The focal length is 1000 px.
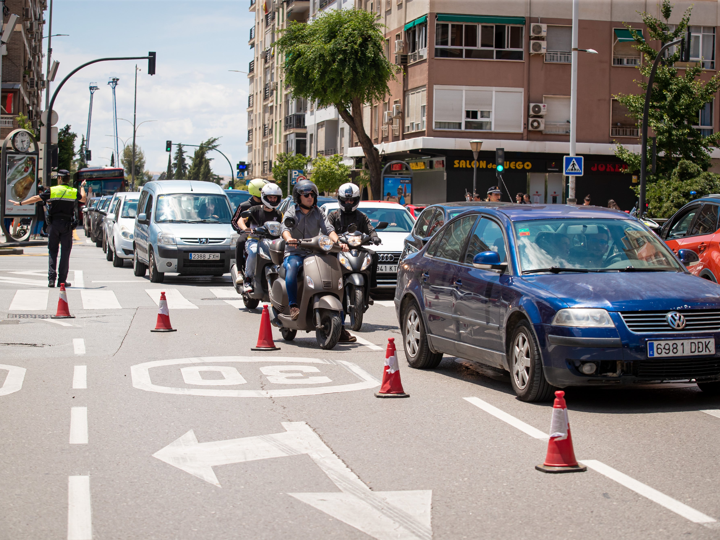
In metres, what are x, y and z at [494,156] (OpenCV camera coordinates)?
(6.10, -5.14, 45.48)

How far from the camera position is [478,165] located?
149 feet

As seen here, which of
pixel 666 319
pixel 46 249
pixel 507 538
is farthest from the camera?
pixel 46 249

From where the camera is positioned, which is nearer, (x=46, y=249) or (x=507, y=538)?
(x=507, y=538)

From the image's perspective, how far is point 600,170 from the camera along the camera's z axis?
45.9 metres

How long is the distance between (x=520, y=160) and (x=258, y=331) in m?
34.1

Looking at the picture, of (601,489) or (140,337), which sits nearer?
(601,489)

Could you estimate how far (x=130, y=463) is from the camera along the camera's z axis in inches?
234

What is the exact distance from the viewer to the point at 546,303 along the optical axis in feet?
24.9

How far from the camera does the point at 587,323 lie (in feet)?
24.1

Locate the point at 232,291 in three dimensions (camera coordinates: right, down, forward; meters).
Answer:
(-2.41, 0.41, 19.04)

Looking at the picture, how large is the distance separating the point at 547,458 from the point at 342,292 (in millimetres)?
5886

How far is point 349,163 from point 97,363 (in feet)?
169

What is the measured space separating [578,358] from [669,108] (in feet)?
102

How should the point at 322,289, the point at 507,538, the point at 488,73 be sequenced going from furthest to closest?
the point at 488,73
the point at 322,289
the point at 507,538

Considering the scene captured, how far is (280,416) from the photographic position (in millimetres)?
7376

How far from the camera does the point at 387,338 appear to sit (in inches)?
479

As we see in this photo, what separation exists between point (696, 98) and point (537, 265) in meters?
30.1

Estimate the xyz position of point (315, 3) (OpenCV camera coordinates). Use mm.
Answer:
(-3149, -19003, 71591)

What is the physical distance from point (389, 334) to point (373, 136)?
41.5m

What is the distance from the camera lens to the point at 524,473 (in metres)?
5.70

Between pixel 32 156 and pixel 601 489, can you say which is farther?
pixel 32 156

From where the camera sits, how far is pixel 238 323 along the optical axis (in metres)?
13.7
